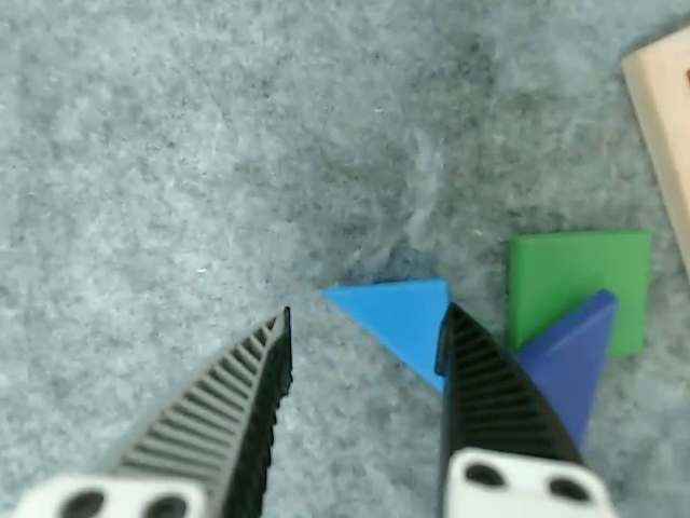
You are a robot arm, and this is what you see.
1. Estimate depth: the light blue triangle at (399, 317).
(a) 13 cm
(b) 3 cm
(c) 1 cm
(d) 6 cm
(a)
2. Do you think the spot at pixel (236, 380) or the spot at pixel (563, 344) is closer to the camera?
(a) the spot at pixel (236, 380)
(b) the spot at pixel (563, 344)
(a)
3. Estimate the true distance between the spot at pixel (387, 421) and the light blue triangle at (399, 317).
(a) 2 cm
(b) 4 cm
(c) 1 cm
(b)
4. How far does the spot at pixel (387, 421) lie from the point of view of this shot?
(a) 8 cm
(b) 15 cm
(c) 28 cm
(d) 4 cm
(b)
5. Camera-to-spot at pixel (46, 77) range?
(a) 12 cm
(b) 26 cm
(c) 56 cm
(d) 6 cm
(a)
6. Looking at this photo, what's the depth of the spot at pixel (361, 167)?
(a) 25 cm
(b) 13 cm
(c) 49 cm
(b)
